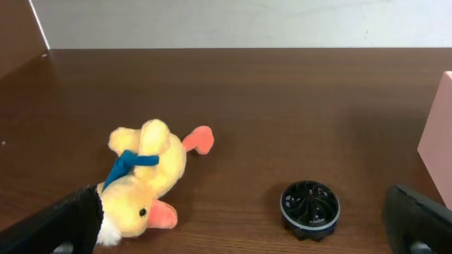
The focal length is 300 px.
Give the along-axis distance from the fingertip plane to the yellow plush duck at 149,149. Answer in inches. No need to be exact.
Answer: 6 inches
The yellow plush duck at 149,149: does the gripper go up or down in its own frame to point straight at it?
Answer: down
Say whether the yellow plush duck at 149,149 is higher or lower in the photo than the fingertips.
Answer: higher
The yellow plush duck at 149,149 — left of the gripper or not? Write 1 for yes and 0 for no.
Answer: 1
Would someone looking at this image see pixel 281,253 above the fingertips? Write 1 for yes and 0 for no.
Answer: 0
